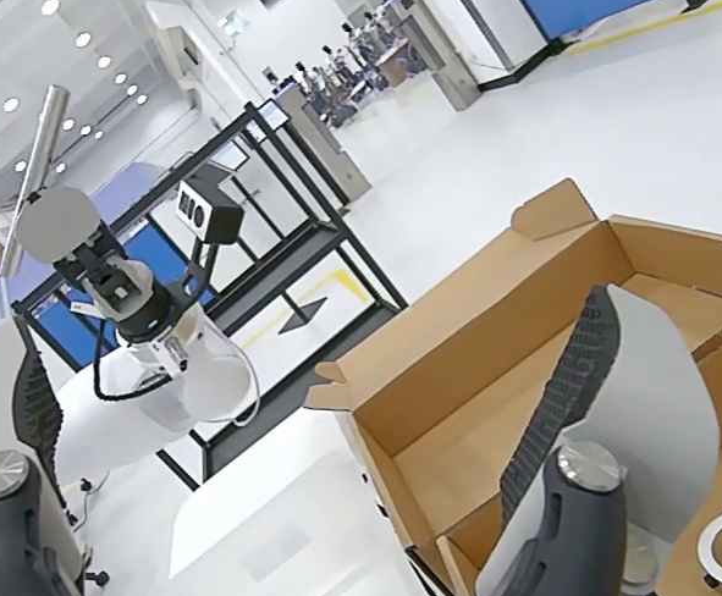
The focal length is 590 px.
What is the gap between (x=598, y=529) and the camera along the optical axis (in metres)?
0.08

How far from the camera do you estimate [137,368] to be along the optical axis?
0.51 metres

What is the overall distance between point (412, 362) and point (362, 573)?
0.20 metres

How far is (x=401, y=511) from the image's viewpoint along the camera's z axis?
433 mm

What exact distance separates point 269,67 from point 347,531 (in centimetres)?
588.4

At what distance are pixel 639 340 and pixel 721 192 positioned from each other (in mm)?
2203

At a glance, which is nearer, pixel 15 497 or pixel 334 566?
pixel 15 497

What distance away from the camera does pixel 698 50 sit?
2.99 metres

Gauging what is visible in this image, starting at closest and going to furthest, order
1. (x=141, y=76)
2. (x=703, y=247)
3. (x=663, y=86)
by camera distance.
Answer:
(x=703, y=247), (x=663, y=86), (x=141, y=76)

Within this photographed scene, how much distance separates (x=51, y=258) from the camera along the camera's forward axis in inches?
16.31

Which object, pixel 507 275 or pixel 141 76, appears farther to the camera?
pixel 141 76

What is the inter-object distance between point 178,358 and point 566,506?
0.46 meters

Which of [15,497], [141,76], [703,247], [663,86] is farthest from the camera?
[141,76]

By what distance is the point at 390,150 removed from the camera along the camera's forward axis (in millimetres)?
4968

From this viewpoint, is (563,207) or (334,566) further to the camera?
(563,207)

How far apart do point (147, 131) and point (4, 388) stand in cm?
637.5

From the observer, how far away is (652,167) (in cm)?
237.4

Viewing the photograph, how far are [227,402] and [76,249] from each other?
8.65 inches

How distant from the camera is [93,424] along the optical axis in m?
0.55

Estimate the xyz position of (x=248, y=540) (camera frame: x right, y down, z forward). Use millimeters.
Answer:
(-97, 214, 502)

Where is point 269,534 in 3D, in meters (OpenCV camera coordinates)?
(-0.079, 0.208, 0.502)

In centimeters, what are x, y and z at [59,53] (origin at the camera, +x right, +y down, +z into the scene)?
(-306.4, -245.8, 574.9)

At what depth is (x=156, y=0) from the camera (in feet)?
18.45
